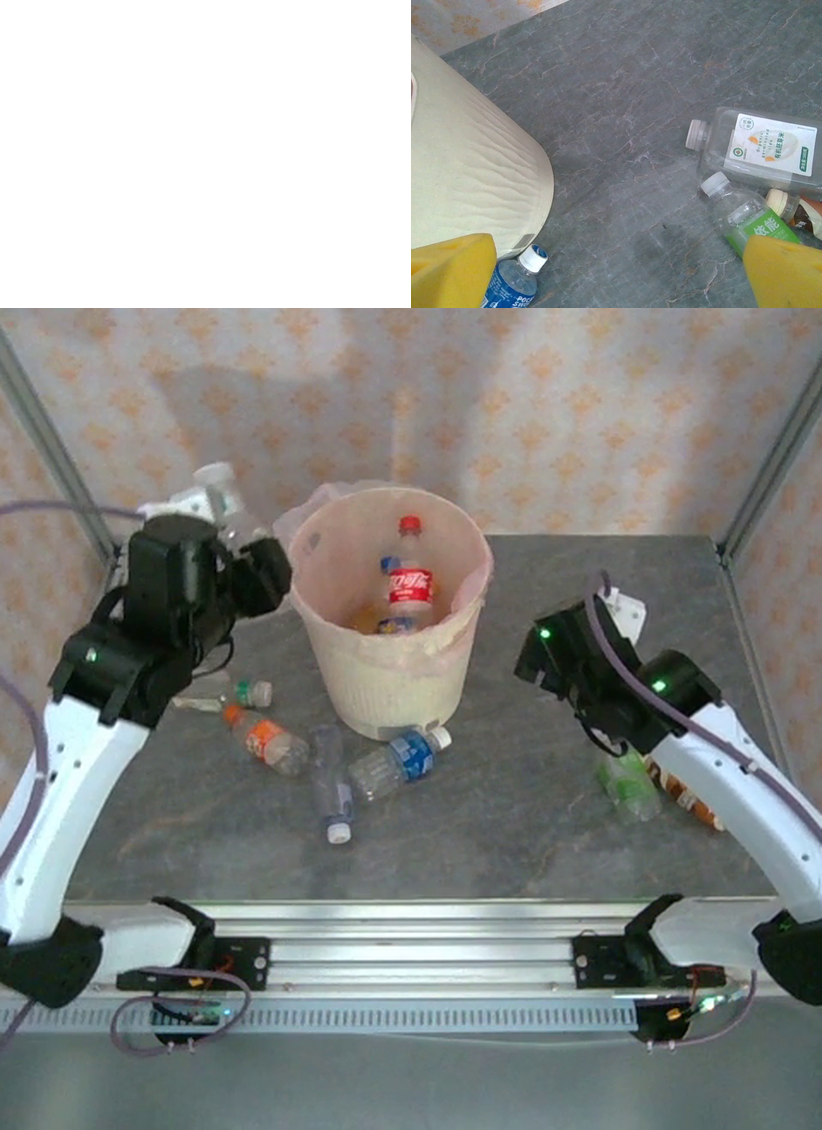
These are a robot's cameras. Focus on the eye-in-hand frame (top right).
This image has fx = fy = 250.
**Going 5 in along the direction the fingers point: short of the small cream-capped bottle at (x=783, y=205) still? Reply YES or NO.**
YES.

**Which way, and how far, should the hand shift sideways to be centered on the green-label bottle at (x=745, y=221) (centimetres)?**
Close to 13.6 cm to the right.

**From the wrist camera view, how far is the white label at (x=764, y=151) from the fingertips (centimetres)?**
About 26.4 cm from the white label at (x=764, y=151).

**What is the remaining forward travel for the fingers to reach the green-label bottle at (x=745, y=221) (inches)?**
5.6 in along the approach axis.

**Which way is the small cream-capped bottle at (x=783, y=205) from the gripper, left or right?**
Going by the photo, right.

